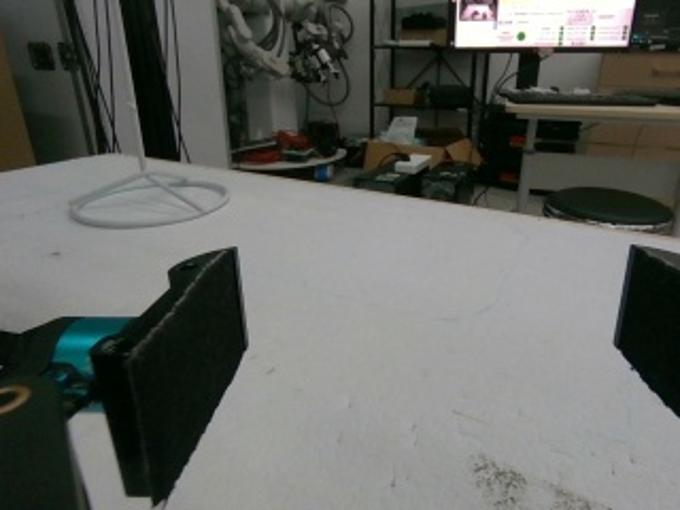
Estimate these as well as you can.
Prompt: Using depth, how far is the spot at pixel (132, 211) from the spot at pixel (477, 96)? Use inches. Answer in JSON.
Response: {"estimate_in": 115.7}

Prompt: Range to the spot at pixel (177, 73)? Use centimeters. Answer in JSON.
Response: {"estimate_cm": 174.4}

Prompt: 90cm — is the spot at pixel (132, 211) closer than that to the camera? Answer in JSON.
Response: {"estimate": true}

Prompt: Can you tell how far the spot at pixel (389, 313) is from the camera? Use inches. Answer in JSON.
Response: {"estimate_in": 10.1}

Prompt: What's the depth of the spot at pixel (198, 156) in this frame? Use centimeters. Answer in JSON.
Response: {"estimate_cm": 187.8}

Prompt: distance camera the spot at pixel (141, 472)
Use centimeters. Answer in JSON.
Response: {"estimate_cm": 6.6}

